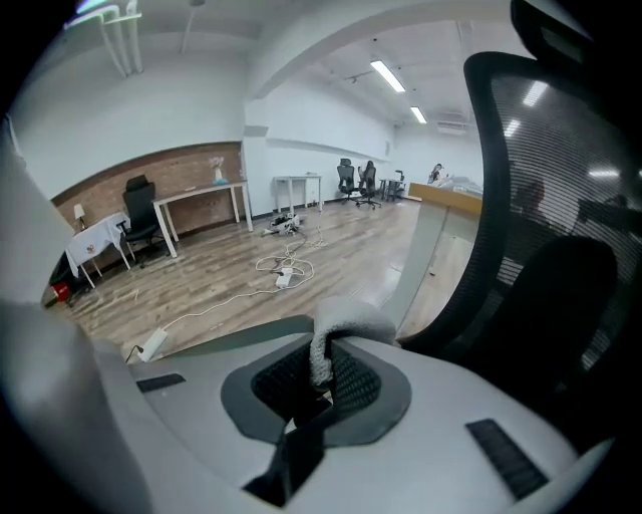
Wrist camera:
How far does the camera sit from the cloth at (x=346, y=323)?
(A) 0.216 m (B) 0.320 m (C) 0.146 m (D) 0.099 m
D
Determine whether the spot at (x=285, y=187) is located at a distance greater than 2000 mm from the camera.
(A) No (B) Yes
B
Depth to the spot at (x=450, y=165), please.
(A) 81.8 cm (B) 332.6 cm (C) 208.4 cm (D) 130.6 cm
B
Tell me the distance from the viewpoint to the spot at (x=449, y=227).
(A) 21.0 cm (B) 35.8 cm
A
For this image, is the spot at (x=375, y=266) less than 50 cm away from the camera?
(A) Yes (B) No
B
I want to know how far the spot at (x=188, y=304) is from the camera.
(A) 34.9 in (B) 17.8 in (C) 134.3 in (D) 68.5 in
A
